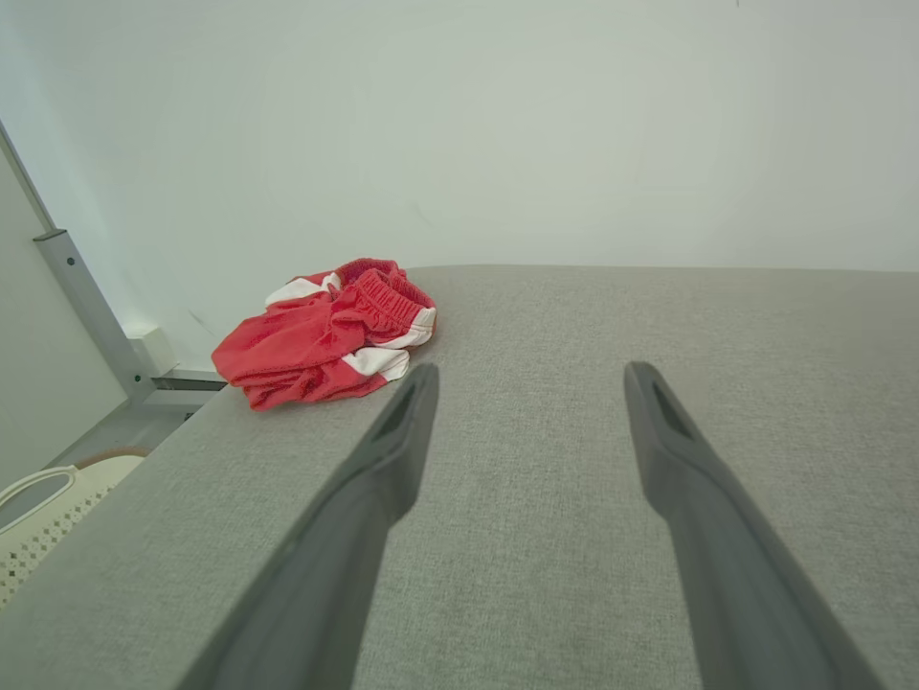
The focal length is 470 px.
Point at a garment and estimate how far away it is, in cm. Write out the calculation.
Pixel: (314, 351)
Opposite edges: (217, 370), (434, 305)
Size in pixels = sqrt((434 - 217)**2 + (370 - 305)**2) = 227 px
True size ~ 15.2 cm
Depth = focal length * true size / size in pixels = 470 * 15.2 / 227 = 31.5 cm
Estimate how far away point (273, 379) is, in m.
0.30
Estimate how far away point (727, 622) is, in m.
0.07
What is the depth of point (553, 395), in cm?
29.4
